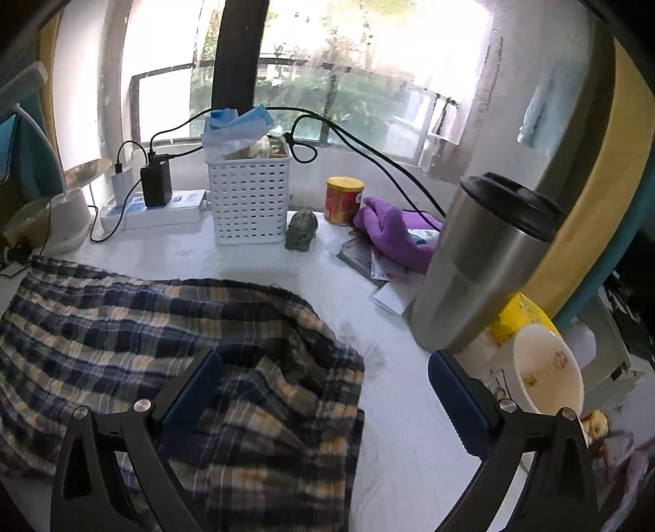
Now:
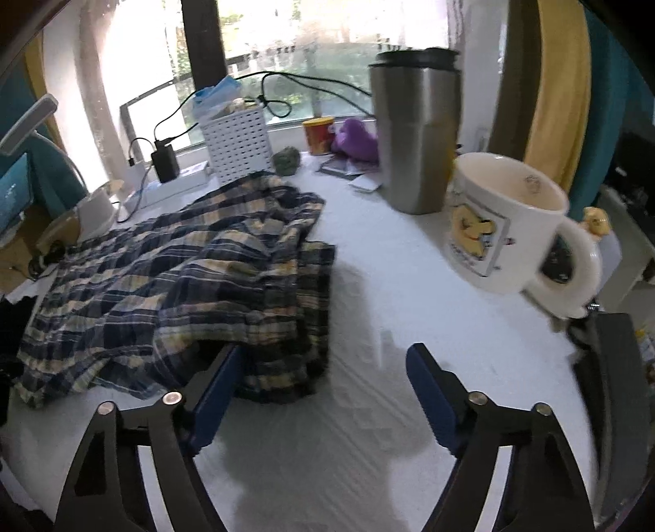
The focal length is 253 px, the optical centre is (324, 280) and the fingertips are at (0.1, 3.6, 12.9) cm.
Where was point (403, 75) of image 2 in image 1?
[497, 229]
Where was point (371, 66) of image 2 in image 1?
[468, 196]
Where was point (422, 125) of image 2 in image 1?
[485, 289]
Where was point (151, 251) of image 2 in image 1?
[132, 357]
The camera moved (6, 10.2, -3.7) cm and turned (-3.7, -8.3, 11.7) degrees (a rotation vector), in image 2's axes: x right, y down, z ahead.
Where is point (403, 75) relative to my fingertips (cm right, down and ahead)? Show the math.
Same point in image 1: (497, 229)
Lens distortion: too large to triangulate
Depth ≈ 14.3 cm
Right of the camera ≈ 6.2 cm
Down from the camera ≈ -16.2 cm
Offset = (right, down, depth) − fingertips = (6.2, -16.2, 14.3) − (0.1, 3.6, 12.9) = (6.1, -19.8, 1.4) cm
Between the fingers? no
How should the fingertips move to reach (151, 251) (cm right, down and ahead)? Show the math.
Same point in image 1: (132, 357)
Lens distortion: too large to triangulate
Depth ≈ 20.7 cm
Right of the camera ≈ -17.2 cm
Down from the camera ≈ -2.9 cm
Offset = (right, down, depth) − fingertips = (-17.2, -2.9, 20.7) − (0.1, 3.6, 12.9) = (-17.3, -6.5, 7.8) cm
Between the fingers? no
